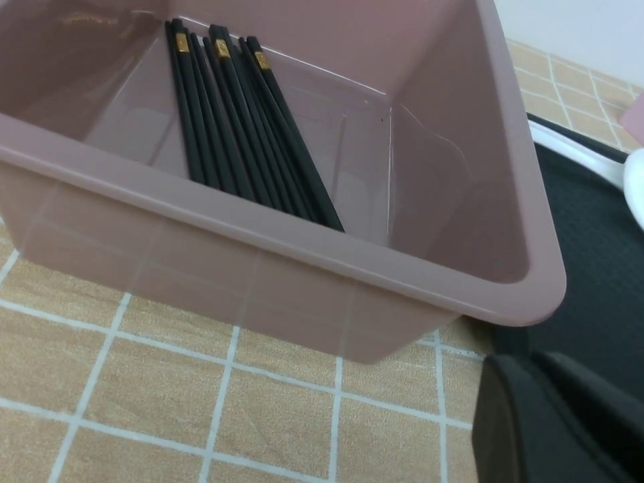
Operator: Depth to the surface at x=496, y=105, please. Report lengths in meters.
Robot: approx. 0.301 m
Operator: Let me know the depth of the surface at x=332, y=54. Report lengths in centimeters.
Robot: approx. 43.2 cm
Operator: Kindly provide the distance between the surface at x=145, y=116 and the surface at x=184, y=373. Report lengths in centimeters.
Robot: approx. 16.0 cm
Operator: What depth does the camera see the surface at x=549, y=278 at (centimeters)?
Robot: approx. 21.3 cm
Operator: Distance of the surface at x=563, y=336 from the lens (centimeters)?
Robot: approx. 33.1 cm
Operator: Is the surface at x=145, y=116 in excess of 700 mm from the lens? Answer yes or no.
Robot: no
